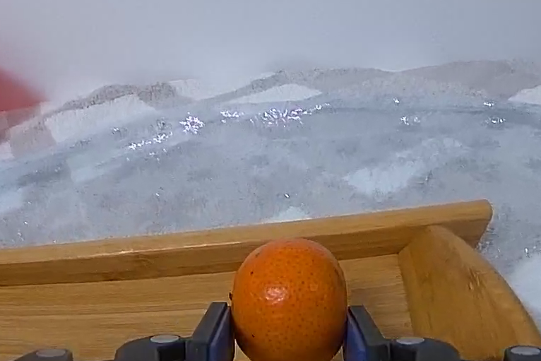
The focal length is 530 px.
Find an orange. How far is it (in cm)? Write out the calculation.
Location: (289, 306)
Edges: (232, 306), (347, 306)
Size in the image = 347 - 232 = 115 px
Real size: about 2.9 cm
Depth = focal length * real size / size in the image = 530 * 2.9 / 115 = 13.4 cm
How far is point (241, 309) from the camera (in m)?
0.13
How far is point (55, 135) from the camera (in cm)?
43.0
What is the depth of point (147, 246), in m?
0.23
